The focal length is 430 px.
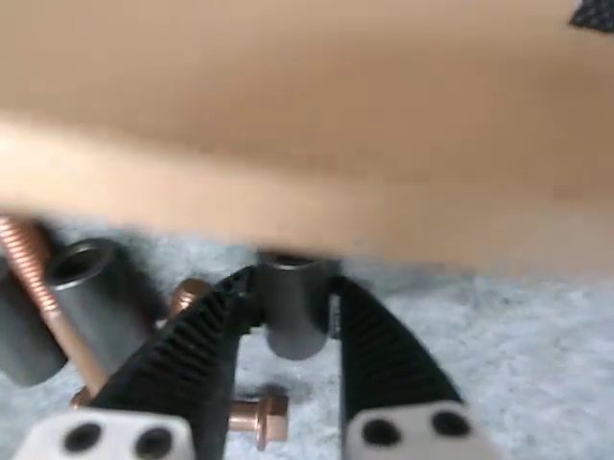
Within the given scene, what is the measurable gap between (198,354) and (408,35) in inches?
3.03

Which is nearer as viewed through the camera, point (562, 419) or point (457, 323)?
point (457, 323)

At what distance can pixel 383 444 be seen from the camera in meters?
0.076

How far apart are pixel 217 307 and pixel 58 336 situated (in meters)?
0.056

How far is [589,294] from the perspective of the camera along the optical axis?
0.109 meters

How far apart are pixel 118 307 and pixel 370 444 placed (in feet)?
0.244

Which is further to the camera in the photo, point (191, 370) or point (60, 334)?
point (60, 334)

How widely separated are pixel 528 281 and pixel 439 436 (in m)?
0.053

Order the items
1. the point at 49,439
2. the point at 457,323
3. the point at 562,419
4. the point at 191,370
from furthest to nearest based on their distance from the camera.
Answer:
the point at 562,419 → the point at 457,323 → the point at 191,370 → the point at 49,439

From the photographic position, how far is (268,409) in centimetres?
14.1

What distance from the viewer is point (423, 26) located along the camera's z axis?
0.075 m

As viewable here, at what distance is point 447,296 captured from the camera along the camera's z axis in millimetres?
112

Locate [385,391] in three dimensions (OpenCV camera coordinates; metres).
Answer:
(0.017, 0.033, 0.087)

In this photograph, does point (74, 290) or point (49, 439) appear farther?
point (74, 290)

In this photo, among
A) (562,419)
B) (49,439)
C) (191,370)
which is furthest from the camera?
(562,419)

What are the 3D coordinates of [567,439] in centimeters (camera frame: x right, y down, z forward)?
(9.1, 7.4, 14.9)

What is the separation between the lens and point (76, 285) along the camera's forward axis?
0.352 ft

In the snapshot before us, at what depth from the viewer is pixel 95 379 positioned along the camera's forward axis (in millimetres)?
136

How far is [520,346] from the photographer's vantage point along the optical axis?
0.121 m

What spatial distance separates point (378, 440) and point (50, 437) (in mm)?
56

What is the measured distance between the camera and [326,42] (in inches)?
2.98

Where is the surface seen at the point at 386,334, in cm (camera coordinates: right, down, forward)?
(2.0, 2.6, 10.1)

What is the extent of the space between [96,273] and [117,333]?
0.067 feet
